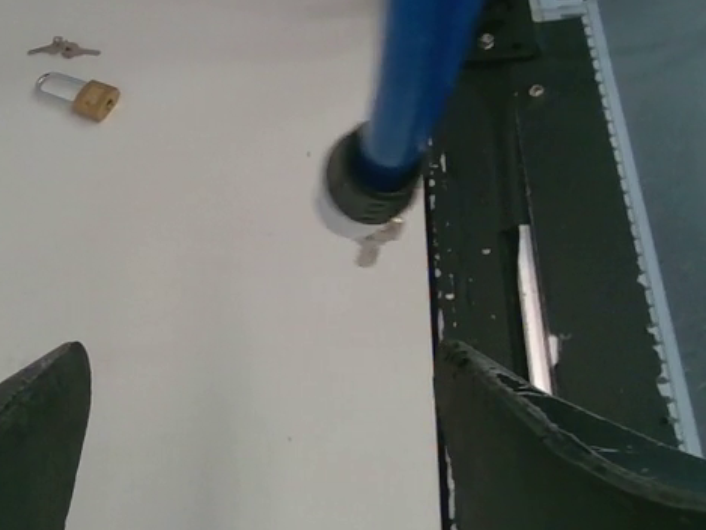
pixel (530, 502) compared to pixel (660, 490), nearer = pixel (660, 490)
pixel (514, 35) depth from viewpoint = 491 millimeters
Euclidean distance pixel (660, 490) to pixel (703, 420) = 334 millimeters
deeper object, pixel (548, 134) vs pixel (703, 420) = pixel (548, 134)
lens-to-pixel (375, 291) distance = 408 millimeters
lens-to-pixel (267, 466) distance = 359 millimeters
